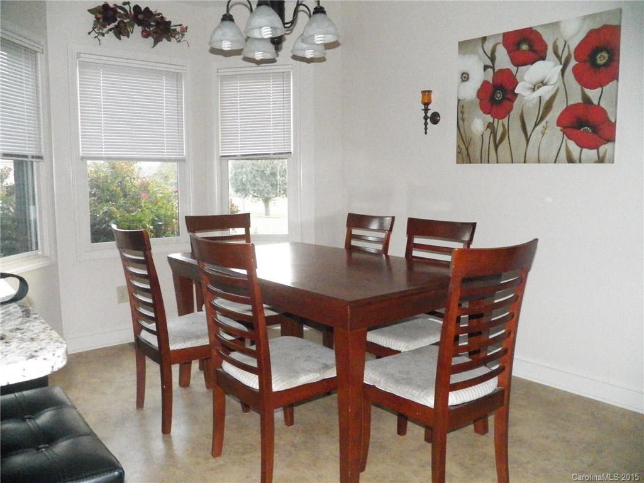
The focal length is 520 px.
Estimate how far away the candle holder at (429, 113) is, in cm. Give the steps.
Endpoints: (421, 90), (426, 134)
True span ≈ 28.8 cm
Apparent span = √((426 - 421)² + (134 - 90)²) = 44 px
Depth = focal length · true span / apparent span = 520 · 28.8 / 44 = 340.4 cm
